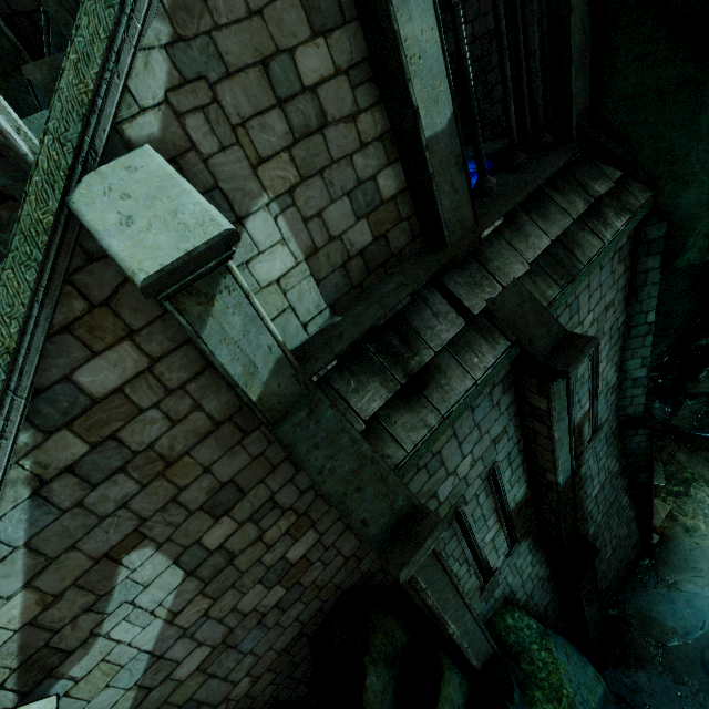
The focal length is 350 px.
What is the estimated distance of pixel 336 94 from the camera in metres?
3.59

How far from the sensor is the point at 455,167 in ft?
14.0

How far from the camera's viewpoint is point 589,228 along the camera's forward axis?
18.0 feet

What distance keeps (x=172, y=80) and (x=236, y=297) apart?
174 centimetres

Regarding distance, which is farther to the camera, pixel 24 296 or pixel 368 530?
pixel 368 530

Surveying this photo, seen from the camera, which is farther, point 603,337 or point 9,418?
point 603,337

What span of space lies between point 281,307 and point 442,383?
2.09 m

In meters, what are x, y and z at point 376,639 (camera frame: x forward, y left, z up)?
(5.58, -0.34, -4.49)

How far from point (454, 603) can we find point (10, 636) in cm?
511

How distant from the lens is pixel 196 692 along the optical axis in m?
4.79

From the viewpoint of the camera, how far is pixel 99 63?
2.38 metres

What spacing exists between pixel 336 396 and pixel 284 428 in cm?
66

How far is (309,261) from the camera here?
12.9 feet

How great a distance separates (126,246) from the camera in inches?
94.0

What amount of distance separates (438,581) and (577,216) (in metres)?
5.69

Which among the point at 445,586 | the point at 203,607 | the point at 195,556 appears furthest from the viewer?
the point at 445,586

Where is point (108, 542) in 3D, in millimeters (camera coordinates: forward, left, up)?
(3518, 2446, -1863)

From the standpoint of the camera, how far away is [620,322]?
7590mm

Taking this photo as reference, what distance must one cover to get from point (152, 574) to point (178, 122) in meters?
4.50

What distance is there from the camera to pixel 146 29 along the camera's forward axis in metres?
2.62

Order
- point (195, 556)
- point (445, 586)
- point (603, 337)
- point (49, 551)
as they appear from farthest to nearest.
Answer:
1. point (603, 337)
2. point (445, 586)
3. point (195, 556)
4. point (49, 551)

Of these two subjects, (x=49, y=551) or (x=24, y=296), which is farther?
(x=49, y=551)

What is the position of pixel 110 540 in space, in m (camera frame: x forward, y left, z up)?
(3.52, 2.43, -1.84)
